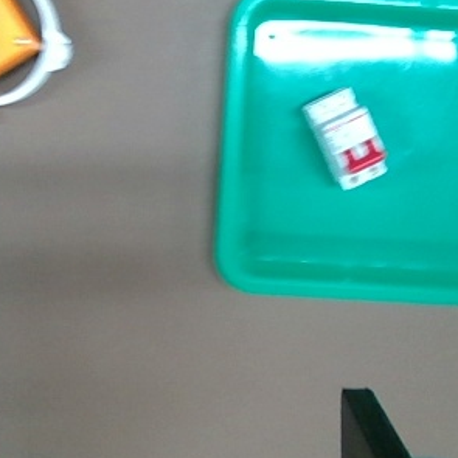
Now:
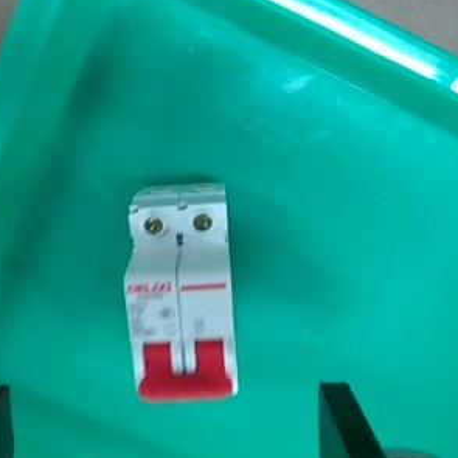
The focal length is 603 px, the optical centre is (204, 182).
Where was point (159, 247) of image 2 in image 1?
[329, 113]
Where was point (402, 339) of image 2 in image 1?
[452, 133]
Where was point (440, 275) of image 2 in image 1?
[457, 95]
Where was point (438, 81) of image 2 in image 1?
[418, 5]
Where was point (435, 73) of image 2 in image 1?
[415, 2]
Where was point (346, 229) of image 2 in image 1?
[404, 90]
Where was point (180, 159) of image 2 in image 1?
[316, 87]
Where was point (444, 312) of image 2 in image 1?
out of view
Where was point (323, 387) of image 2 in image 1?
on the gripper
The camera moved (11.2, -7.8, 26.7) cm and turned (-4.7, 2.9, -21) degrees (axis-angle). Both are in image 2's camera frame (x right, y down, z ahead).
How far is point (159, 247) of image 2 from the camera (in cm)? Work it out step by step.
Match in image 1: (329, 113)
Lens distortion: small
With the camera's turn undone = (329, 113) rotated by (4.7, -2.9, 21) degrees = (324, 109)
Disparity in x = 324 - 159 = 165 px
Pixels from centre = 324 - 204 = 120 px
Depth = (focal length · move right - pixels from centre · move ahead) / disparity = (603 · 11.2 - 120 · 26.7) / 165 = (6753.6 - 3204) / 165 = 3549.6 / 165 = 21.5 cm
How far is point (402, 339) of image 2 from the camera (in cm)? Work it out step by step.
Match in image 1: (452, 133)
Lens distortion: small
With the camera's turn undone = (452, 133) rotated by (4.7, -2.9, 21) degrees = (428, 171)
Disparity in y = 171 - 339 = -168 px
Pixels from centre = 171 - 182 = -11 px
Depth = (focal length · move down - pixels from centre · move ahead) / disparity = (603 · (-7.8) - (-11) · 26.7) / (-168) = (-4703.4 - (-293.7)) / (-168) = -4409.7 / (-168) = 26.2 cm
